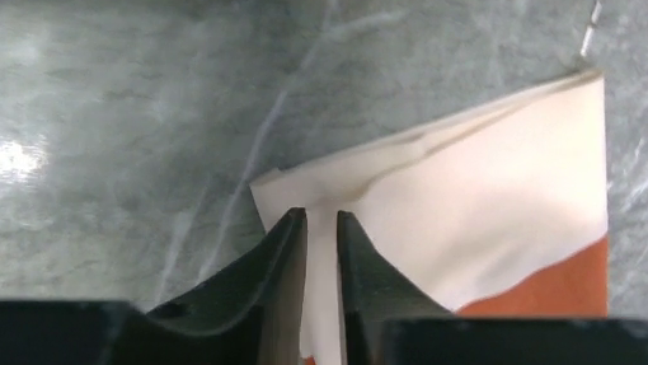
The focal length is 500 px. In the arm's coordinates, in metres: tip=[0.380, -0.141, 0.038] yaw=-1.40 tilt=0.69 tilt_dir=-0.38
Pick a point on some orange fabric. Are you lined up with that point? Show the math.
Orange fabric: at (569, 289)
Spot straight below the gripper: (295, 193)
Error right in the picture ≈ 0.135 m
Error up in the picture ≈ -0.068 m
Picture right, in the arm's axes = (cos(yaw), sin(yaw)) = (cos(-1.40), sin(-1.40)) = (0.170, -0.985)
Picture up, in the arm's axes = (-sin(yaw), cos(yaw)) = (0.985, 0.170)
Move = error right × picture right + error up × picture up = 0.135 × (0.170, -0.985) + (-0.068) × (0.985, 0.170) = (-0.044, -0.145) m
New position = tip + move = (0.380, -0.141) + (-0.044, -0.145) = (0.336, -0.286) m
Length of the move = √((-0.044)² + (-0.145)²) = 0.152 m
Lined up (within 0.02 m)? 0.152 ≥ 0.02, so no
